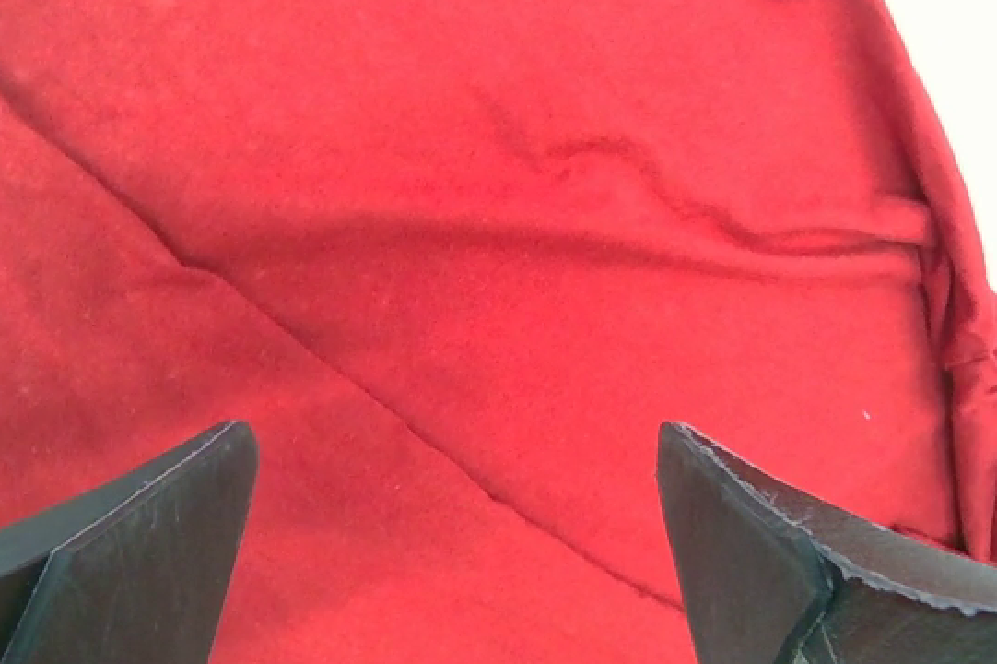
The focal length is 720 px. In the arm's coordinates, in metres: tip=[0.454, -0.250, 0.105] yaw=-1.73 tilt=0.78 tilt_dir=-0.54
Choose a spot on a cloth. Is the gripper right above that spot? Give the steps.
Cloth: pixel (498, 201)
Where the gripper would land: (367, 359)
Gap right in the image ≈ 0.044 m
Gap up in the image ≈ 0.051 m
Image right, in the arm's axes = (cos(yaw), sin(yaw)) = (cos(-1.73), sin(-1.73)) = (-0.159, -0.987)
Image up, in the arm's axes = (-sin(yaw), cos(yaw)) = (0.987, -0.159)
Move = gap right · image right + gap up · image up = 0.044 · (-0.159, -0.987) + 0.051 · (0.987, -0.159) = (0.043, -0.052) m
Target = tip + move = (0.454, -0.250) + (0.043, -0.052) = (0.497, -0.302) m
Distance to move = √(0.043² + (-0.052)²) = 0.067 m
Lined up (within 0.02 m)? 0.067 ≥ 0.02, so no
